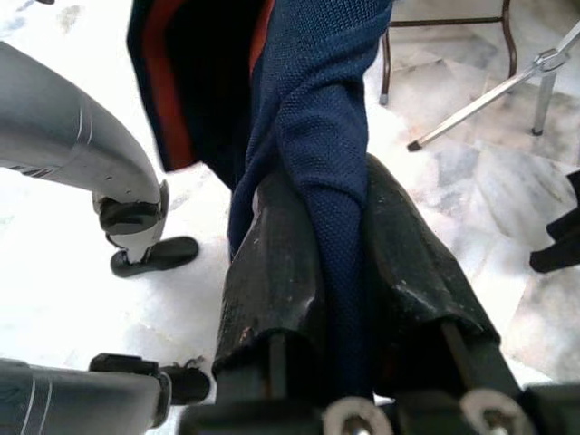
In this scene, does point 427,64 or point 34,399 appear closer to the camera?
point 34,399

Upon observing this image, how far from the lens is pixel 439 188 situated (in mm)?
1002

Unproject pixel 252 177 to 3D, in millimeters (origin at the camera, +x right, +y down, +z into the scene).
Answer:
(-9, -8, 87)

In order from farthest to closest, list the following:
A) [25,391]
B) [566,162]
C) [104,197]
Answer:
[566,162] > [104,197] > [25,391]

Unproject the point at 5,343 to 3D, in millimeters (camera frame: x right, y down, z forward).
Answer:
(-593, 272, 750)

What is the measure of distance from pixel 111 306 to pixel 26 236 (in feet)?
0.91

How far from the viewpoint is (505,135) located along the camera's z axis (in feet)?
3.63

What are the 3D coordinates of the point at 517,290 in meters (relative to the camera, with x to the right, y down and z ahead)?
(0.564, 0.196, 0.912)

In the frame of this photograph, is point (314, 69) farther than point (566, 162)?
No

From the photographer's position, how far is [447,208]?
0.98 meters

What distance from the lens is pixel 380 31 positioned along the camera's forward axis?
7.5cm

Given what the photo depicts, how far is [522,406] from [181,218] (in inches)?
34.73

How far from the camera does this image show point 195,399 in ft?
2.26

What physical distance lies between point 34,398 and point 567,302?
3.596ft

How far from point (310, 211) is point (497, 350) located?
0.152 ft

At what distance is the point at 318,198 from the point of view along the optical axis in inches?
2.48

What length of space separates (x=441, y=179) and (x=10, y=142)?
970 millimetres

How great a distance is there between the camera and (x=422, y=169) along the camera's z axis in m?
1.02

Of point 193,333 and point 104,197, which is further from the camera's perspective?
point 193,333

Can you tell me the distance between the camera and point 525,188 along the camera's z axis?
1034 millimetres

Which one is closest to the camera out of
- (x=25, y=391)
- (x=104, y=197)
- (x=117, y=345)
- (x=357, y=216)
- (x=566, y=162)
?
(x=357, y=216)

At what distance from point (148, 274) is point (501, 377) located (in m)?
0.85

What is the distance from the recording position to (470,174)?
3.387ft
